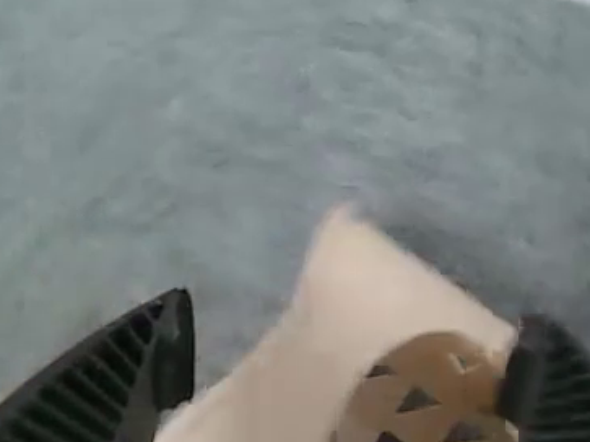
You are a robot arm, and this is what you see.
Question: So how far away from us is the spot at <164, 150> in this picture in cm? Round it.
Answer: 26 centimetres, roughly.

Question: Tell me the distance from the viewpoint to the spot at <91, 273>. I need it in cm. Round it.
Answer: Its depth is about 24 centimetres.

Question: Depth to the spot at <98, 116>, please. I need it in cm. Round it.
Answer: It's 26 centimetres away.

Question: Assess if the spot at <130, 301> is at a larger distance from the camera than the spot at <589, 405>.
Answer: yes

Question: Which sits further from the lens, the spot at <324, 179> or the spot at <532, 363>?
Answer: My answer is the spot at <324, 179>.

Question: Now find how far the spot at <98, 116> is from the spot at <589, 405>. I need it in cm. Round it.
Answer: They're about 20 centimetres apart.

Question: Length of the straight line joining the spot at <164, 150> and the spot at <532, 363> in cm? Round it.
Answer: Just about 17 centimetres.

